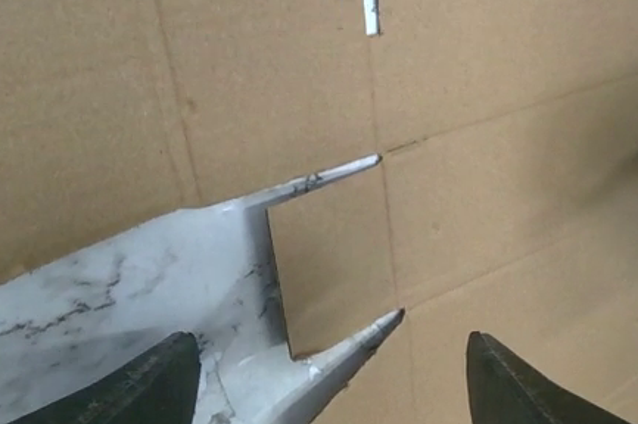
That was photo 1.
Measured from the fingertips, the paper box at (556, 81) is 0.115 metres away.
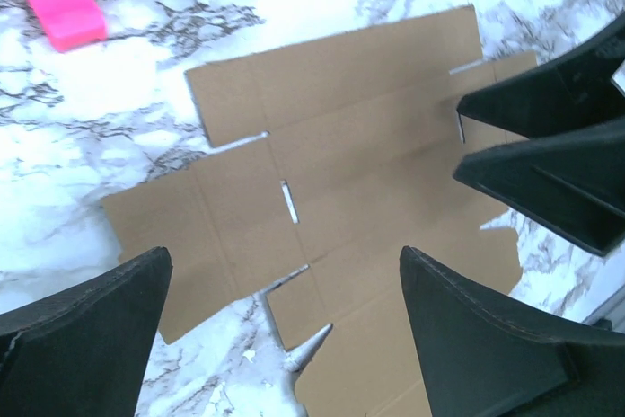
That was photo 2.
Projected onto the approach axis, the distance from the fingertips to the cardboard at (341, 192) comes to 0.103 metres.
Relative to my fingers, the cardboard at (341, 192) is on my right.
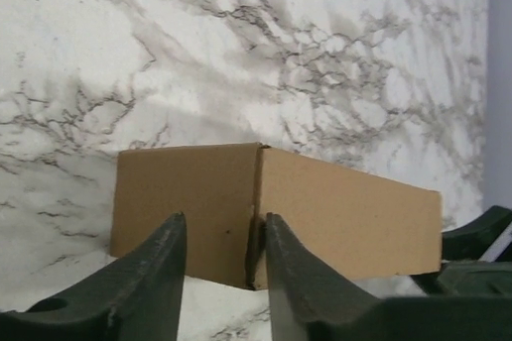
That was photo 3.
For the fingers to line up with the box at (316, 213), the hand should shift 0.036 metres to the right.
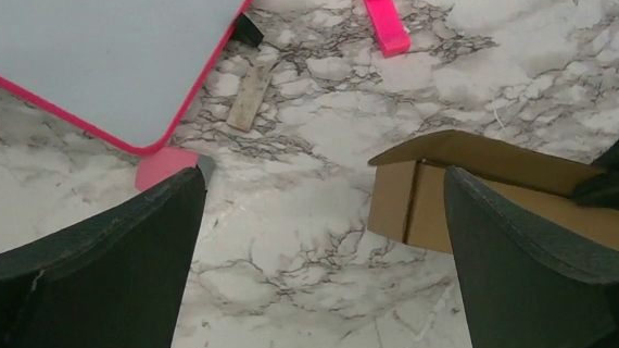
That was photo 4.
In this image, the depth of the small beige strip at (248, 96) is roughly 0.395 metres.
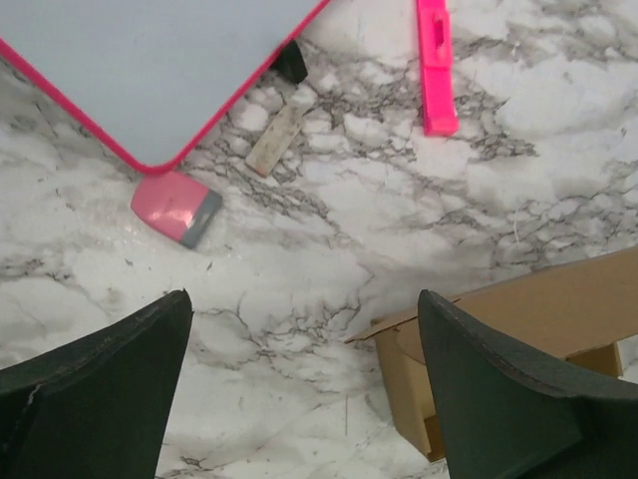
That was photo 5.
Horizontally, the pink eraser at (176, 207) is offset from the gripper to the left.
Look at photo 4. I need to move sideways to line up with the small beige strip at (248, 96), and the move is 0.073 metres to the left.
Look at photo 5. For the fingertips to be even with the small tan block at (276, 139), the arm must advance 0.184 metres.
